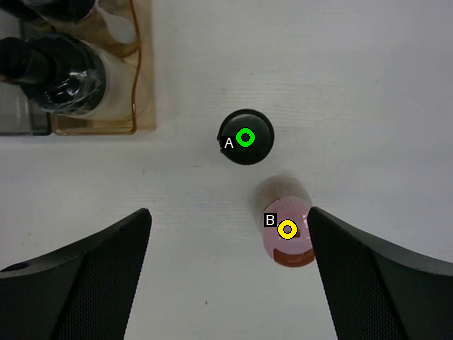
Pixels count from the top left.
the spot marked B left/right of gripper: Right.
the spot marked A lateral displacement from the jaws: Right 1.1 cm.
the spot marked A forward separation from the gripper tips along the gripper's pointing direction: 6.8 cm.
